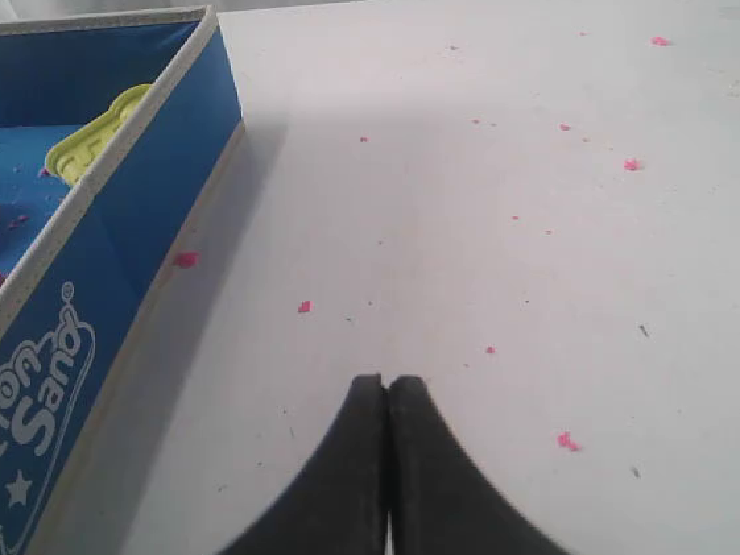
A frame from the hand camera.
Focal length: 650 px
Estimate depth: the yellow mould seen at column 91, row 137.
39.2 centimetres
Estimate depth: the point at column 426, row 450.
8.9 centimetres
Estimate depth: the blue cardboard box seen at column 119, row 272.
28.1 centimetres
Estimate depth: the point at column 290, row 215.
36.3 centimetres
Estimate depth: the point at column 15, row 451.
21.3 centimetres
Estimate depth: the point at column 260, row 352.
28.9 centimetres
